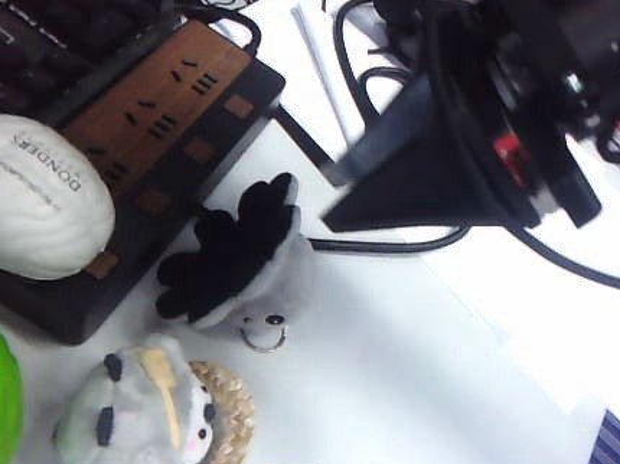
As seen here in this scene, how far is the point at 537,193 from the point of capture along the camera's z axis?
21.5 centimetres

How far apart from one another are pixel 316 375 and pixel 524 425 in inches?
5.32

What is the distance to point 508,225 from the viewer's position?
0.757ft

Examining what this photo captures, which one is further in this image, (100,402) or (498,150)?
(100,402)

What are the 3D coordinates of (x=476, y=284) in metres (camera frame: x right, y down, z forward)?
(0.112, 0.035, 0.432)

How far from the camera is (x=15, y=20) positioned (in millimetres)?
354

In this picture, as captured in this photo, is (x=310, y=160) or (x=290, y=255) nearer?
(x=290, y=255)

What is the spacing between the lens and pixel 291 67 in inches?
18.65

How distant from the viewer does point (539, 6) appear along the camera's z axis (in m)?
0.213

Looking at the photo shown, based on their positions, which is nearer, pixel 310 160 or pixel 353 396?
pixel 353 396

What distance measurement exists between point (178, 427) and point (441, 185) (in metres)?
0.135

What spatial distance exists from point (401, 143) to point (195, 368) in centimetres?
13.7

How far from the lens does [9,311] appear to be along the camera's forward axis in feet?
1.023

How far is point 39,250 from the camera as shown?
0.859 feet

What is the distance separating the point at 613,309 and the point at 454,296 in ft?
0.465

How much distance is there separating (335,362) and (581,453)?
16.7 centimetres

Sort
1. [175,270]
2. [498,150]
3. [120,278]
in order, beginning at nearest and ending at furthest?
1. [498,150]
2. [120,278]
3. [175,270]

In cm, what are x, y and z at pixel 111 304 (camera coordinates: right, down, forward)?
(-9.3, 3.4, 31.7)

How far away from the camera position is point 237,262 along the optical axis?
31.1 centimetres

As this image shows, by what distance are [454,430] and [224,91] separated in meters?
0.234

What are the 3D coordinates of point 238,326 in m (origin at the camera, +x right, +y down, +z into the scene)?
(-0.037, 0.049, 0.343)

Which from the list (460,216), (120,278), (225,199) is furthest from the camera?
(225,199)

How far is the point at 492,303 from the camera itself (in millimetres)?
429
